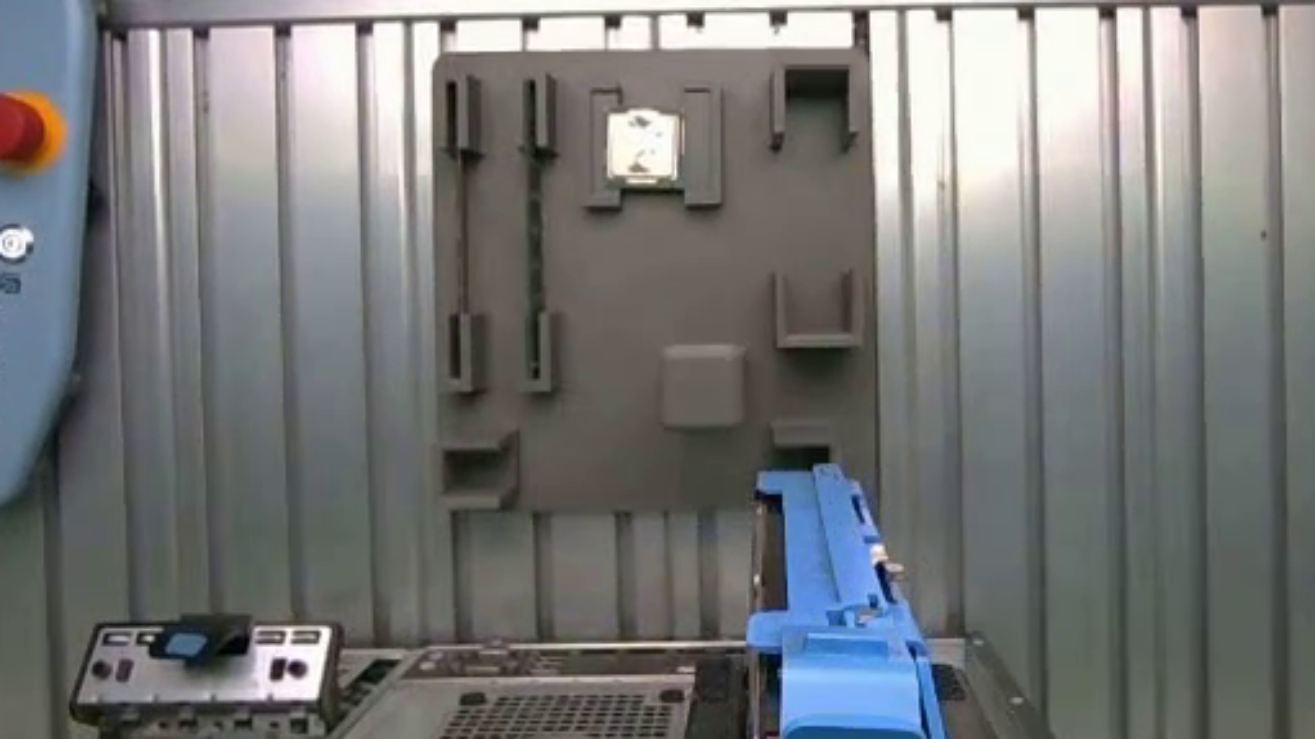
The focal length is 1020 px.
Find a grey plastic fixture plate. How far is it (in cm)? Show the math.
Position in the image: (652, 274)
Edges: (648, 52), (659, 510)
Span in pixels = √((659 − 648)² + (510 − 52)²) = 458 px
Real span ≈ 21.7 cm
Depth = focal length × real span ÷ span in pixels = 1020 × 21.7 ÷ 458 = 48.3 cm
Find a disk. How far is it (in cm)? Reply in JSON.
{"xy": [832, 686], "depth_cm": 12.7}
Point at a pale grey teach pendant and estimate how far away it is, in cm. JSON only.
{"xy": [9, 196], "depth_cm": 45.1}
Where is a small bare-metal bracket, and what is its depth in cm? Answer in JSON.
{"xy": [202, 665], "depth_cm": 35.9}
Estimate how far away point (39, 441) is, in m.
0.458
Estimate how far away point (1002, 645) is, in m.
0.494
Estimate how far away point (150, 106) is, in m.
0.487
